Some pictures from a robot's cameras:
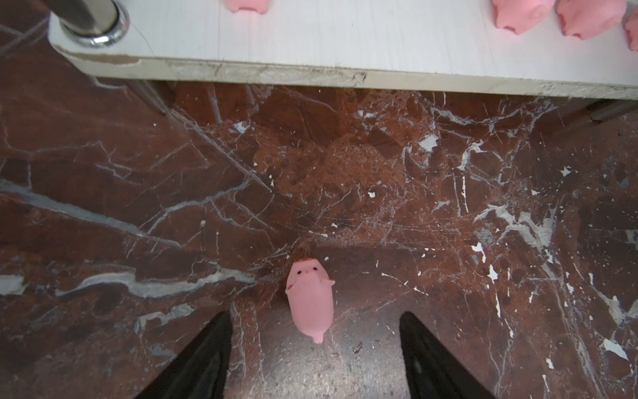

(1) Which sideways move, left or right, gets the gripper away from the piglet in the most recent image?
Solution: left
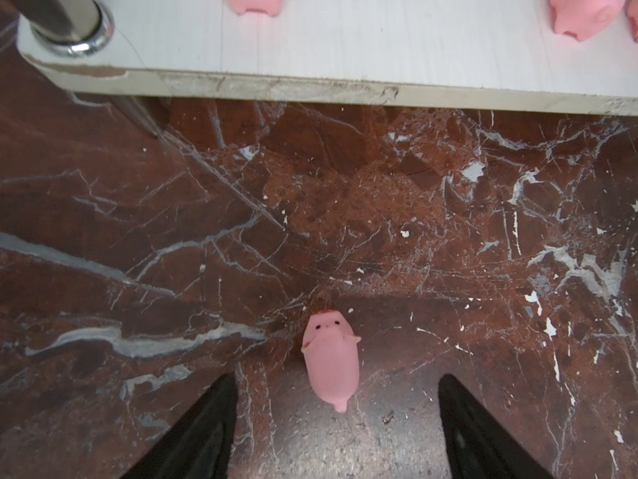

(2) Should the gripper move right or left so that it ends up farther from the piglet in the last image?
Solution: left
